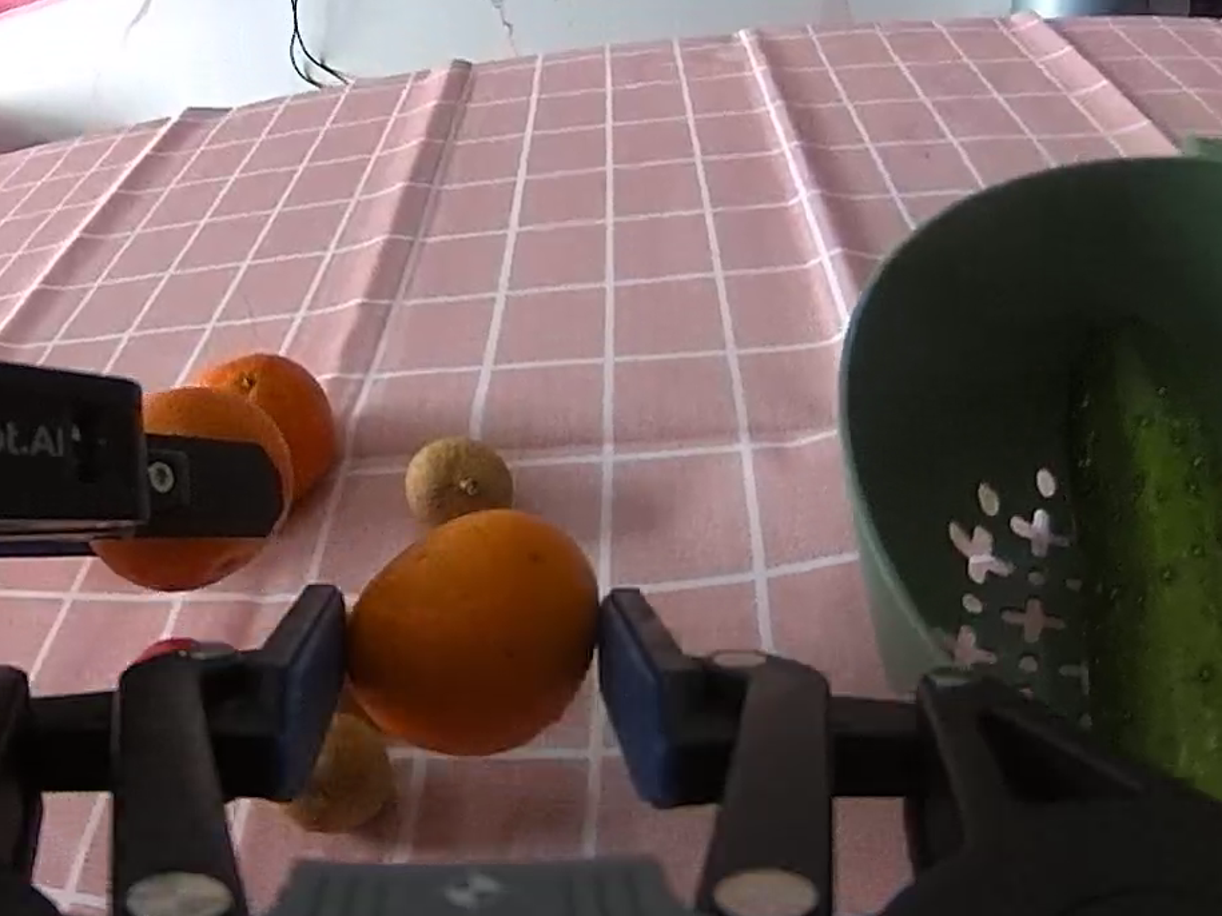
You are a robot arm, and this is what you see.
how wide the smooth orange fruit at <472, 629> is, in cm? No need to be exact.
3 centimetres

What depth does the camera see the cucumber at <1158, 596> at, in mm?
149 millimetres

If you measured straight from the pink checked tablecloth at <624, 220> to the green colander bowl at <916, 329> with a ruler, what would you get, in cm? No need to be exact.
20 centimetres

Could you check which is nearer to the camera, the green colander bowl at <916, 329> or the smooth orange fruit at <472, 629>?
The smooth orange fruit

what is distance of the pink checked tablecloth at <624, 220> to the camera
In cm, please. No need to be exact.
39 centimetres

